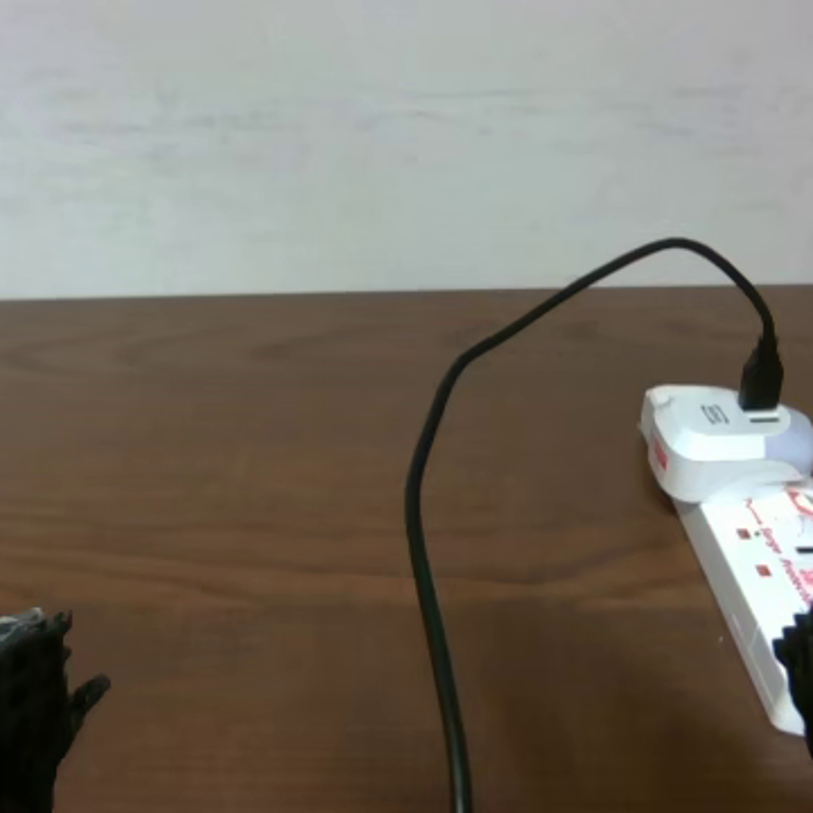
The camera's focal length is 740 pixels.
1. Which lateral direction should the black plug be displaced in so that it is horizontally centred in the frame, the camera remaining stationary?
left
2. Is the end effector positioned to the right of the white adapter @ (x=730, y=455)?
No
